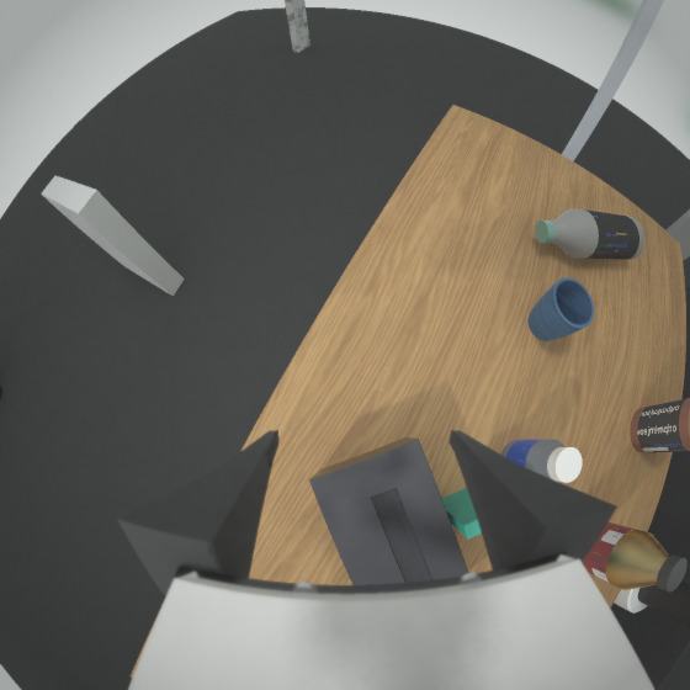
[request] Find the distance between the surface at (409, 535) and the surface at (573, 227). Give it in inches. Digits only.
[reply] 15.6
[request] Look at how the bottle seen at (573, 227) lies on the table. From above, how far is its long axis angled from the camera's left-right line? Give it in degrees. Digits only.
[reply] 6
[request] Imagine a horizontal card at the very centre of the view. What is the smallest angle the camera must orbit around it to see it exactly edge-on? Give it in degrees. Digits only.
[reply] 74
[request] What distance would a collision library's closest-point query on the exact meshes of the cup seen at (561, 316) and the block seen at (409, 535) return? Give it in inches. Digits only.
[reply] 7.5
